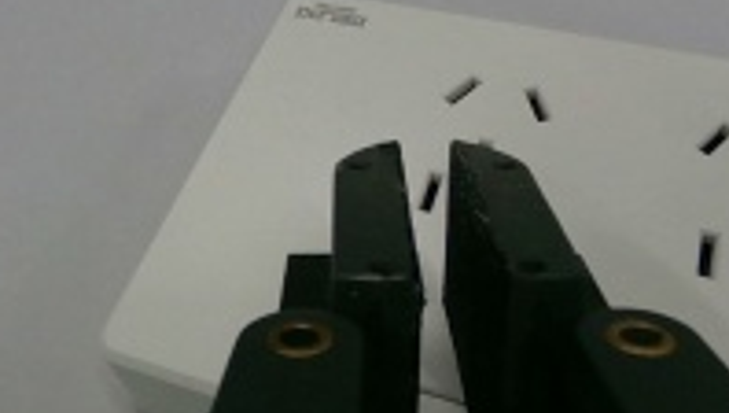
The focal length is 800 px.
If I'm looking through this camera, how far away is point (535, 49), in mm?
~149 millimetres

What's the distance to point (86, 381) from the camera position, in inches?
~5.7 inches

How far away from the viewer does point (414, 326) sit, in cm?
~7.6 centimetres

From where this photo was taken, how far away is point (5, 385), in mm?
~146 millimetres

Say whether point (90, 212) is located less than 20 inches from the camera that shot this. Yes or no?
Yes

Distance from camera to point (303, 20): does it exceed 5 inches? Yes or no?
Yes

